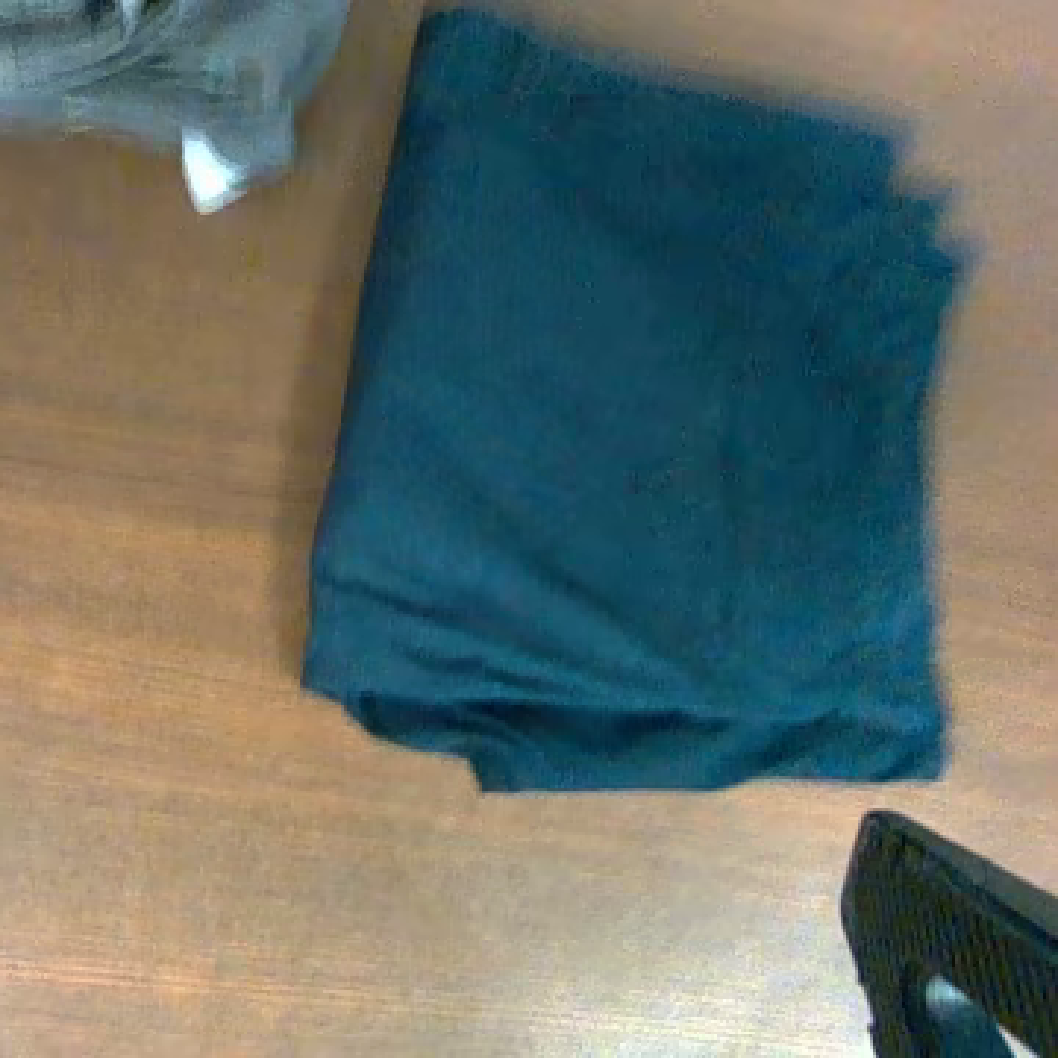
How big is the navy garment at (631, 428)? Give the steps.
Real span ~ 29.6 cm
Edges: (620, 787), (642, 82)
Span in pixels = sqrt((642 - 620)**2 + (787 - 82)**2) = 705 px
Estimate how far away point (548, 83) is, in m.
0.401
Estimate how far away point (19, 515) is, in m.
0.361
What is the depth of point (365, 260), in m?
0.402
